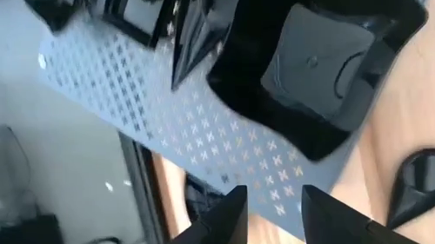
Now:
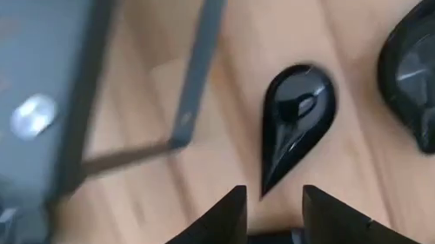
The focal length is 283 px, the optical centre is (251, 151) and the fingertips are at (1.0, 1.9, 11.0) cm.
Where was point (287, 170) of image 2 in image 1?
[407, 219]
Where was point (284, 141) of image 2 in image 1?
[408, 198]
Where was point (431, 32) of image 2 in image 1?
out of view
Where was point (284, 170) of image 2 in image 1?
[405, 219]
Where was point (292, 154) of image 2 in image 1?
[413, 210]
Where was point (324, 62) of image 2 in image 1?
out of view
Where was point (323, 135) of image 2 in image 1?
out of view
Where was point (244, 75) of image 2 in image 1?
[386, 151]
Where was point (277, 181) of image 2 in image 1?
[398, 225]
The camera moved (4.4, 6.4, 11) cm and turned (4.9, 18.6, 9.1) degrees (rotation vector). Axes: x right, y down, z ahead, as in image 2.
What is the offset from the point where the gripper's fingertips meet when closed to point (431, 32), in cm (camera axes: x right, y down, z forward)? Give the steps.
In image 1: out of view, so can't triangulate
Depth by eye ≈ 17.7 cm
Right of the camera ≈ 11.4 cm
Down from the camera ≈ -7.5 cm
Offset = (right, down, depth) - fingertips = (11.4, -7.5, 17.7) - (1.0, 1.9, 11.0) = (10.4, -9.4, 6.7) cm
Between the fingers? no
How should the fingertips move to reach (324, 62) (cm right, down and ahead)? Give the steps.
In image 1: out of view, so can't triangulate
Depth by eye ≈ 20.3 cm
Right of the camera = (x - centre x) × depth / focal length = (324 - 251) × 20.3 / 283 = 5.2 cm
Down from the camera = (y - centre y) × depth / focal length = (62 - 151) × 20.3 / 283 = -6.4 cm
Offset = (right, down, depth) - fingertips = (5.2, -6.4, 20.3) - (1.0, 1.9, 11.0) = (4.2, -8.3, 9.3) cm
Between the fingers? no
